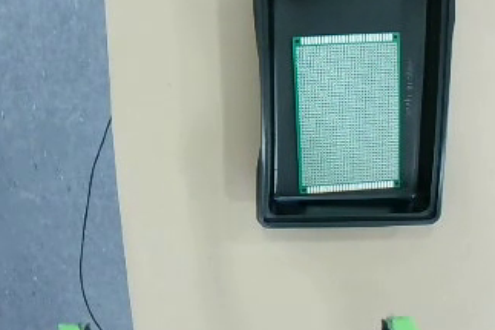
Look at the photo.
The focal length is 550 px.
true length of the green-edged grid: 12.0 cm
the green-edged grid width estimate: 7.9 cm
